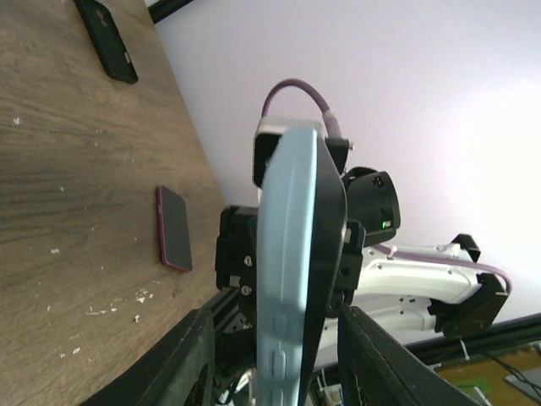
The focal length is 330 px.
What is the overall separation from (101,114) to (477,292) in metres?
0.571

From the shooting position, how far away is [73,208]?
38.9 cm

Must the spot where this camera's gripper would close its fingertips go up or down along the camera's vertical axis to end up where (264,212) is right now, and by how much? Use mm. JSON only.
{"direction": "up", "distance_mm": 33}

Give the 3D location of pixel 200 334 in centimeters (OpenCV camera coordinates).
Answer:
(-1.7, 3.0, 7.8)

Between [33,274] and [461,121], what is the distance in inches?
31.14

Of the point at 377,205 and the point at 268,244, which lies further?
the point at 377,205

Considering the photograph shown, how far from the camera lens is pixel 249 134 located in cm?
82.5

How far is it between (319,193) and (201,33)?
89.0 cm

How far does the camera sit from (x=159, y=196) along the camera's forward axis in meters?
0.552

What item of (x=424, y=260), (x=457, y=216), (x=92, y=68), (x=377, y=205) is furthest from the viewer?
(x=457, y=216)

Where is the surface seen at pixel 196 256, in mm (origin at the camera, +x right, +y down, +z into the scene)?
(-140, 92, 599)

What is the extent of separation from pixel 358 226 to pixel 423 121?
1.977ft

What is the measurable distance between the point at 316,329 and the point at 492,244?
31.44 inches

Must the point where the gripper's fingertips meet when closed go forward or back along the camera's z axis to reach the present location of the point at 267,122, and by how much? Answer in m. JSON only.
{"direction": "forward", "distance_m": 0.104}

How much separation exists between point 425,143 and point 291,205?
0.751 meters

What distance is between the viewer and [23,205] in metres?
0.333

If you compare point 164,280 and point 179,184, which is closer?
point 164,280

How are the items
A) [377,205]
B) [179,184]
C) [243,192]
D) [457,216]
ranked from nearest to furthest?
[377,205]
[179,184]
[457,216]
[243,192]

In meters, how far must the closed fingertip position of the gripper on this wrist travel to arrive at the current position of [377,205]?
0.239

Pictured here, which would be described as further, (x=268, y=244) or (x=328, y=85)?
(x=328, y=85)

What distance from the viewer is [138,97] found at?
611 mm

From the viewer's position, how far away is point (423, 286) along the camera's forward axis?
0.387 m

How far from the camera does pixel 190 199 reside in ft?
2.150

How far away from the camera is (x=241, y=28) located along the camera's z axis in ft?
2.648

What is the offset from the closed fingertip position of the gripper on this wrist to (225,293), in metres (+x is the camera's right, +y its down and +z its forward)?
(-0.095, 0.135, 0.551)

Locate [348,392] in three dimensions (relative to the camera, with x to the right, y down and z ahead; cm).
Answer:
(1.9, 4.8, 8.4)

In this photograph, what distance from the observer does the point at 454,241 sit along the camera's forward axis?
442mm
